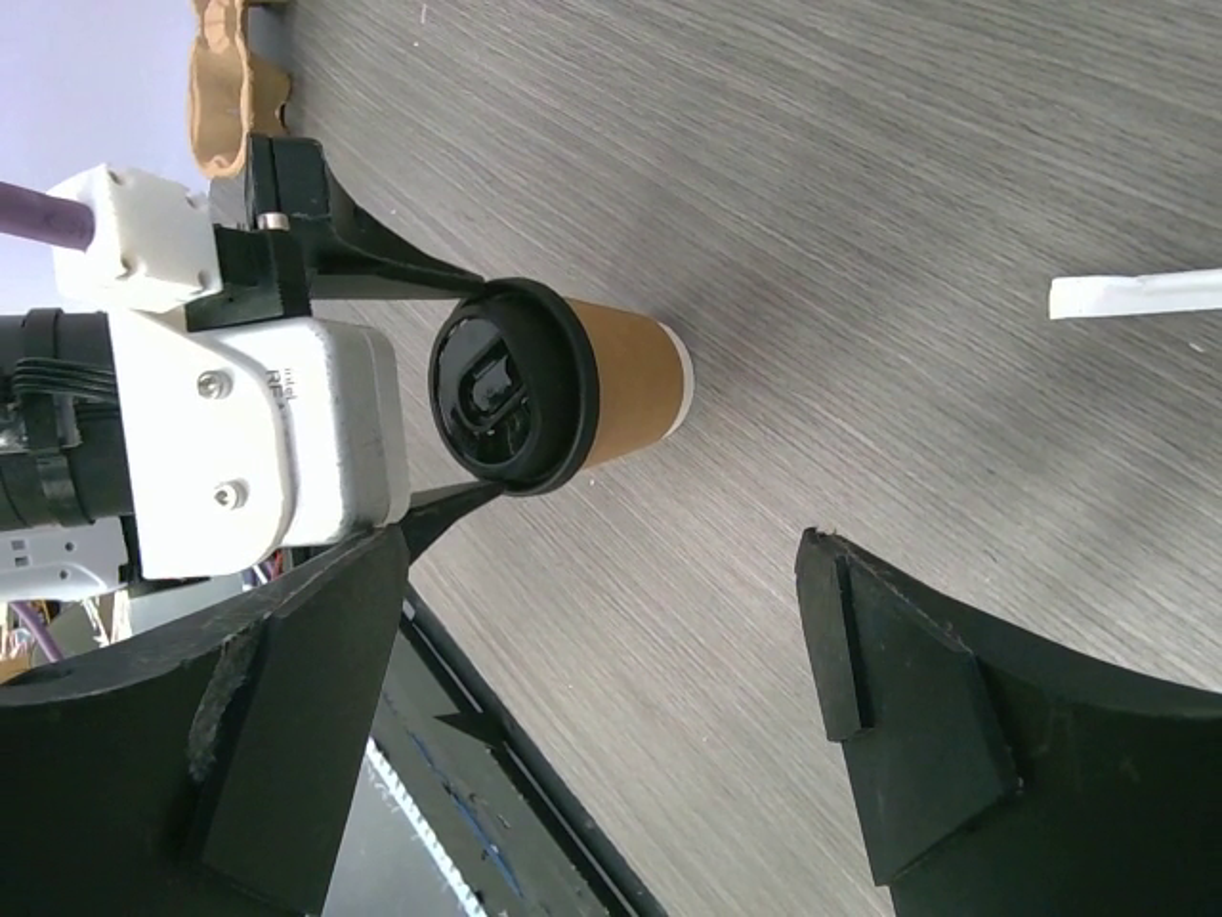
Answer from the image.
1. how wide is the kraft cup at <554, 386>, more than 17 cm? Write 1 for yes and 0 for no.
0
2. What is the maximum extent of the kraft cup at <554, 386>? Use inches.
4.4 in
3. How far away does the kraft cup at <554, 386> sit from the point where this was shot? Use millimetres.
279 mm
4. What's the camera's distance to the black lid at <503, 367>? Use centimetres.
28.5 cm
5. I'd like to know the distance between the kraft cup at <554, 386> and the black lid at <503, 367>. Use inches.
0.9 in
